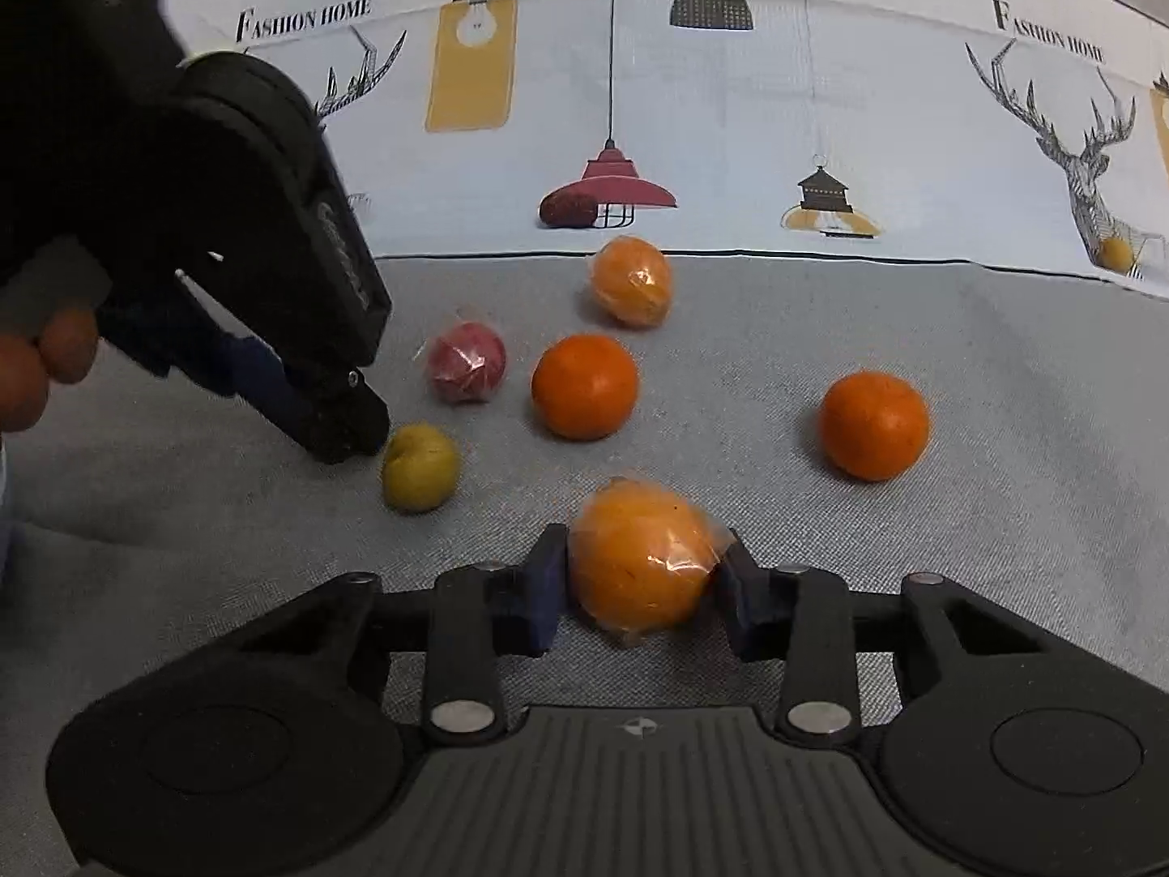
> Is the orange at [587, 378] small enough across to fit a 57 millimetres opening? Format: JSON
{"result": true}
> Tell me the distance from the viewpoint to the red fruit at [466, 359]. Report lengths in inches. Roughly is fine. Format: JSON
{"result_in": 8}
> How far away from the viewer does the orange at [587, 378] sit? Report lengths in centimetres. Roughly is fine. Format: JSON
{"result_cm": 20}
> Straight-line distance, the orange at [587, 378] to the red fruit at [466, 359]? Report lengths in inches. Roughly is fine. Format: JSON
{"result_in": 2}
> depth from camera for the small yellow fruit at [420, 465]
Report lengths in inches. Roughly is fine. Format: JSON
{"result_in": 7}
